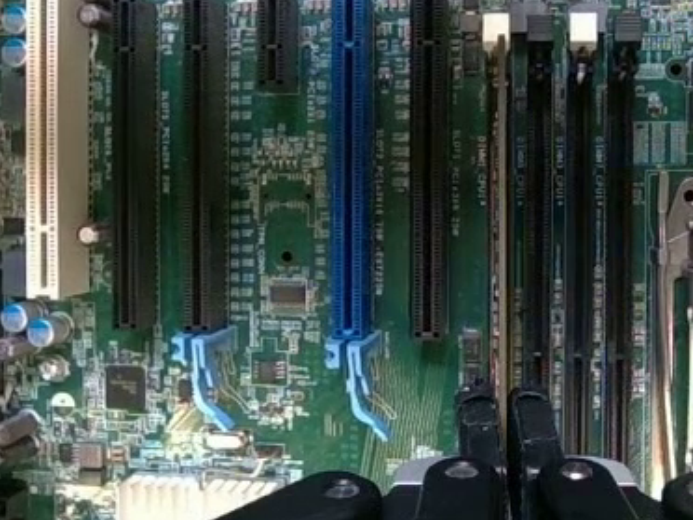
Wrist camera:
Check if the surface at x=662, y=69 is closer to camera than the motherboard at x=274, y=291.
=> Yes
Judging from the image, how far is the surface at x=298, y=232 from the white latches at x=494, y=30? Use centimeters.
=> 7.5
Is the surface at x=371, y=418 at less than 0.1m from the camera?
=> No
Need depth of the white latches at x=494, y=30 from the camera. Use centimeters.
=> 16.9
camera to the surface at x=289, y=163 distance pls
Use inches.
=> 8.0
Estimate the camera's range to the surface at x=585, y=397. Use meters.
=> 0.186
